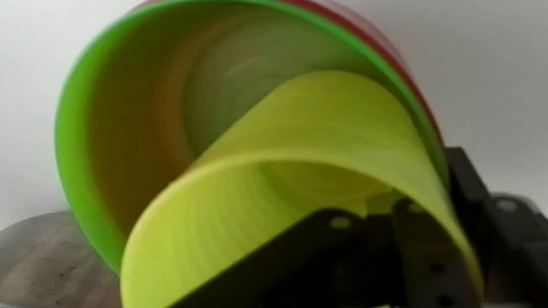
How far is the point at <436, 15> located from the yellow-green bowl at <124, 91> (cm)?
Roughly 12.5 cm.
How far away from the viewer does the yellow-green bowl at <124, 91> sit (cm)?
Roughly 20.2 cm.
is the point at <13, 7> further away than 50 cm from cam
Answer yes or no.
No.
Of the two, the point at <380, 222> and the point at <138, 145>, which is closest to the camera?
The point at <380, 222>.
